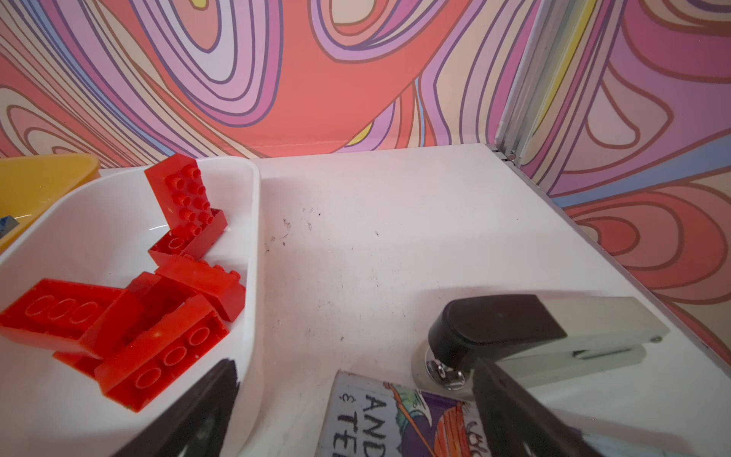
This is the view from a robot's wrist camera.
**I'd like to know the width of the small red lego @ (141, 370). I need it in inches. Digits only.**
1.4

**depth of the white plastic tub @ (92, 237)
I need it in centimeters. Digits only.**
22.6

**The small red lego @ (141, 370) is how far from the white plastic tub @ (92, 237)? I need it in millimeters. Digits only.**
148

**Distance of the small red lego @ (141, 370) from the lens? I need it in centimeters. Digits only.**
14.9

